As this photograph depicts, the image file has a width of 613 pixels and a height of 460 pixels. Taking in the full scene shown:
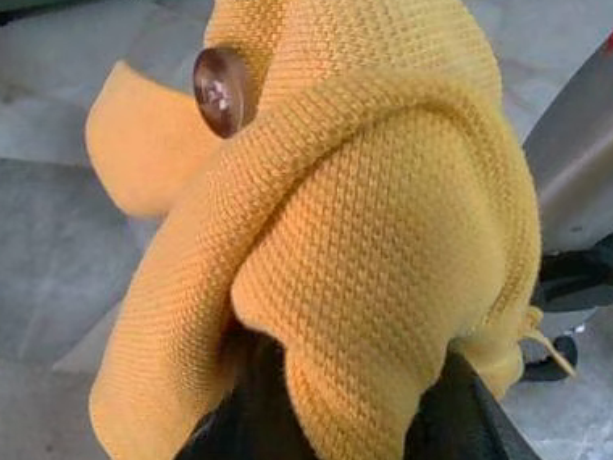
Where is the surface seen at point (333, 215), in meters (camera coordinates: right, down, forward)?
(0.003, -0.001, 0.065)

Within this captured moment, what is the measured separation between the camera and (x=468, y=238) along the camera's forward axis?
0.072 m

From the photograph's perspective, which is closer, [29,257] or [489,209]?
[489,209]

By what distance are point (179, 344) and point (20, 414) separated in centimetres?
82.3

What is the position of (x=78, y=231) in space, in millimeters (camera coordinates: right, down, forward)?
(-323, 3, 916)

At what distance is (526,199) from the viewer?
83 mm

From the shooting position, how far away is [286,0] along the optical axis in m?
0.090

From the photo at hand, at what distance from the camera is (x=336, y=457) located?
59 millimetres

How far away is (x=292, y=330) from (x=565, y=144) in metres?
0.352

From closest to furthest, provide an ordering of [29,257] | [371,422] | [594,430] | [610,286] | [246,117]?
[371,422] → [246,117] → [610,286] → [594,430] → [29,257]

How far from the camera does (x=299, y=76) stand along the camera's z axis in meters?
0.078

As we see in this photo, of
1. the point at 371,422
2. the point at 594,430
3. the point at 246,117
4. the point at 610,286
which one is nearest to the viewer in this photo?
the point at 371,422

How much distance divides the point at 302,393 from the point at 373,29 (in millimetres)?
41

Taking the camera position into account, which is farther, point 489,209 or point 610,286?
point 610,286

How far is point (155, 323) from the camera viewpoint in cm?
8.6

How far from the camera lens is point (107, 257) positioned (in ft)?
2.932

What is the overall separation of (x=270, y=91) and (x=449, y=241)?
3.1cm

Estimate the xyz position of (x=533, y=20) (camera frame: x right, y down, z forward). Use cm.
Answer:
(35.4, -32.6, 105.5)

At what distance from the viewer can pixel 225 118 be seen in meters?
0.096

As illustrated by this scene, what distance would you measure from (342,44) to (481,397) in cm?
4.2

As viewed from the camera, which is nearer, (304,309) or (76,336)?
(304,309)

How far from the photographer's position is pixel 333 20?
78 millimetres
